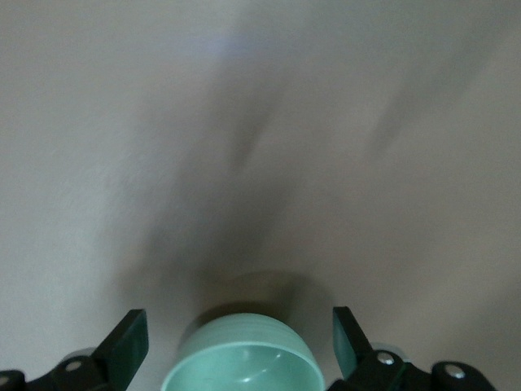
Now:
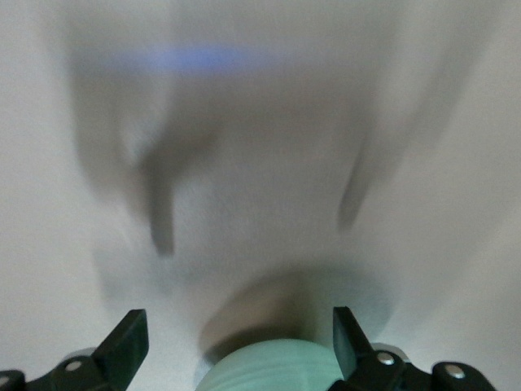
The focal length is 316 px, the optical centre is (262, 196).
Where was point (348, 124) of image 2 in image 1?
[350, 174]
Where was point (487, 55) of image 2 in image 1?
[431, 162]
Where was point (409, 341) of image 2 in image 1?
hidden
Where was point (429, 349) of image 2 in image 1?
hidden
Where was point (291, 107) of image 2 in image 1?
[323, 155]
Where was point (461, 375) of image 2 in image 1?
on the gripper
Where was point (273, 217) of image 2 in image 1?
[288, 219]
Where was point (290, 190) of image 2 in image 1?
[304, 204]
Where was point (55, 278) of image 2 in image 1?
[131, 216]
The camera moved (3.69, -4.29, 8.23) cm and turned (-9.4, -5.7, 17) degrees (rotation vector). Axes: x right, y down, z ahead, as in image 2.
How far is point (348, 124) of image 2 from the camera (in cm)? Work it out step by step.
In image 1: (350, 174)
Lens distortion: small
With the camera's turn undone = (350, 174) rotated by (9.4, 5.7, -17) degrees = (369, 88)
Parallax in y = 88 - 124 = -36 px
Pixels from centre = 88 - 196 = -108 px
Depth = (focal length × move down - pixels from centre × move ahead) / parallax = (316 × (-4.29) - (-108) × 8.23) / (-36) = (-1355.64 - (-888.84)) / (-36) = -466.8 / (-36) = 13.0 cm
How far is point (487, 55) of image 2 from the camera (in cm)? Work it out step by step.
In image 1: (431, 162)
Lens distortion: small
With the camera's turn undone = (431, 162) rotated by (9.4, 5.7, -17) degrees = (455, 46)
Parallax in x = 455 - 487 = -32 px
Pixels from centre = 455 - 262 = 193 px
Depth = (focal length × move right - pixels from centre × move ahead) / parallax = (316 × 3.69 - 193 × 8.23) / (-32) = (1166.04 - 1588.39) / (-32) = -422.35 / (-32) = 13.2 cm
